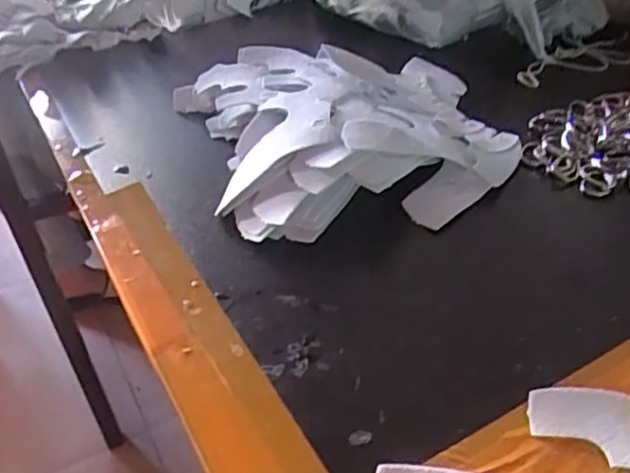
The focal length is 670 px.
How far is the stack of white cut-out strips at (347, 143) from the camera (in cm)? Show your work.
Opposite edges: (173, 92), (521, 153)
True span ≈ 27.1 cm
Span in pixels = sqrt((521 - 173)^2 + (153 - 92)^2) = 353 px
Depth = focal length * true span / span in pixels = 670 * 27.1 / 353 = 51.4 cm
